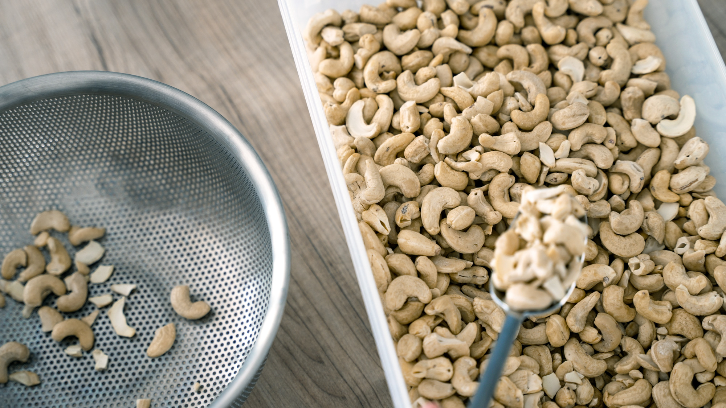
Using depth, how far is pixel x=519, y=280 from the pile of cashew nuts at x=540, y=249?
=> ~1.8 centimeters
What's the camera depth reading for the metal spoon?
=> ~29.0 centimeters
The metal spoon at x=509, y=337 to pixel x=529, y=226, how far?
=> ~5.6 centimeters
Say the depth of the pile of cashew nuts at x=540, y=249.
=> ~28.4 centimeters
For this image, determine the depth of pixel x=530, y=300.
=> ~27.7 centimeters
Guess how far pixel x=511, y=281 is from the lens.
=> ~28.6 centimeters
